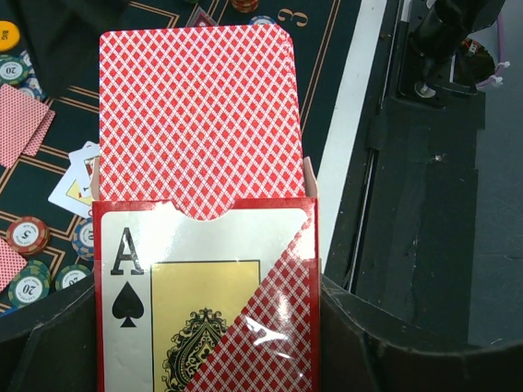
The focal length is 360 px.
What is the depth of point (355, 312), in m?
0.088
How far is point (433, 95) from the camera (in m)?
0.495
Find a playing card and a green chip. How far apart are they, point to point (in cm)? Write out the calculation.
Playing card: pixel (66, 196), depth ≈ 41.6 cm
Green chip: pixel (29, 286), depth ≈ 36.6 cm
Difference in the image plane ≈ 9.7 cm
Depth difference = 41.6 − 36.6 = 5.0 cm
Total distance = √(difference in the image plane² + depth difference²) = √(9.7² + 5.0²) = 10.9 cm
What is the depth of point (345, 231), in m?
0.433
